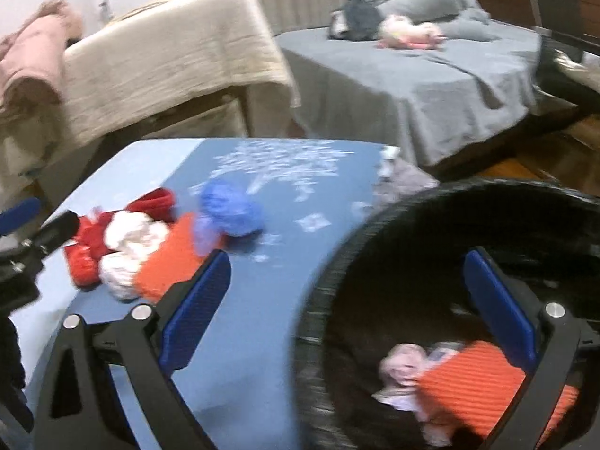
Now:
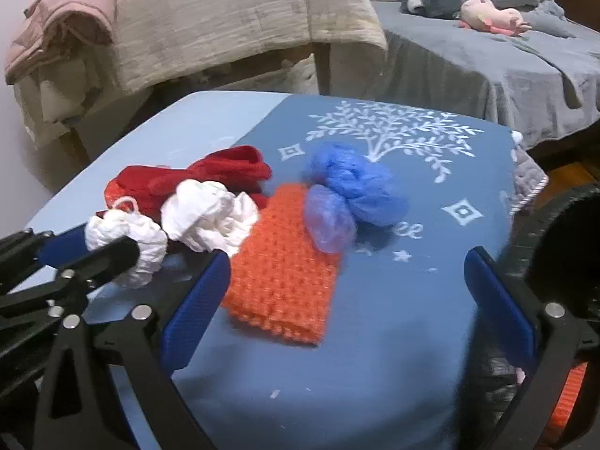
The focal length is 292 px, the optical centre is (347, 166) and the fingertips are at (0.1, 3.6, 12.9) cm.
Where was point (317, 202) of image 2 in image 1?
[196, 223]
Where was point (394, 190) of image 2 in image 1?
[244, 210]
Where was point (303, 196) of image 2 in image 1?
[191, 220]
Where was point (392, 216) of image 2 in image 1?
[242, 229]
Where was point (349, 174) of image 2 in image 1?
[217, 202]
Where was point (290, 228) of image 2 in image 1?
[184, 241]
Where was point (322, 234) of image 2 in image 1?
[198, 244]
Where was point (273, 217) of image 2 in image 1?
[174, 236]
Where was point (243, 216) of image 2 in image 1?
[158, 235]
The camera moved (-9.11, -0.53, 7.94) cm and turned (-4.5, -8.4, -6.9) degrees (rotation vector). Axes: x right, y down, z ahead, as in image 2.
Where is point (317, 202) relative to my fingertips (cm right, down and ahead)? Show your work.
Match in image 1: (196, 223)
Lens distortion: too large to triangulate
Depth ≈ 19.3 cm
Right of the camera = (x - centre x) · depth / focal length = (317 - 347) · 19.3 / 292 = -2.0 cm
Down from the camera = (y - centre y) · depth / focal length = (202 - 166) · 19.3 / 292 = 2.4 cm
Offset = (right, down, depth) - fingertips = (-2.0, 2.4, 19.3) - (0.1, 3.6, 12.9) = (-2.1, -1.2, 6.4) cm
If I closed now, would that point be between the fingertips? no
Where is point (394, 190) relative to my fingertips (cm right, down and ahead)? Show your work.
Match in image 1: (244, 210)
Lens distortion: too large to triangulate
Depth ≈ 18.6 cm
Right of the camera = (x - centre x) · depth / focal length = (394 - 347) · 18.6 / 292 = 3.0 cm
Down from the camera = (y - centre y) · depth / focal length = (190 - 166) · 18.6 / 292 = 1.5 cm
Offset = (right, down, depth) - fingertips = (3.0, 1.5, 18.6) - (0.1, 3.6, 12.9) = (2.9, -2.1, 5.7) cm
If I closed now, would that point be between the fingertips? no
